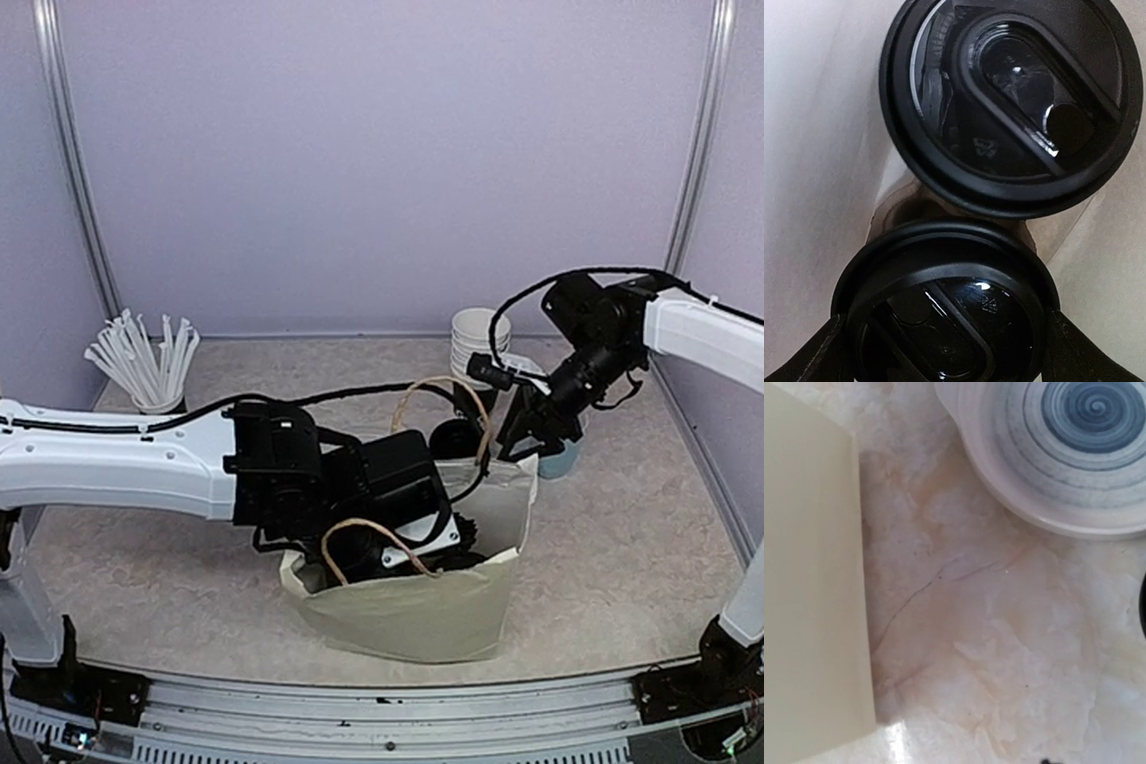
- Sideways and up-down adjustment to point the claw at the takeout coffee near [949, 309], in inches? Return JSON. Count right and up as positive.
- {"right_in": 0.0, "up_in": 0.7}
- So how far away from us is the takeout coffee near [949, 309] in this picture, in inches? Return JSON.
- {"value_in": 3.2}
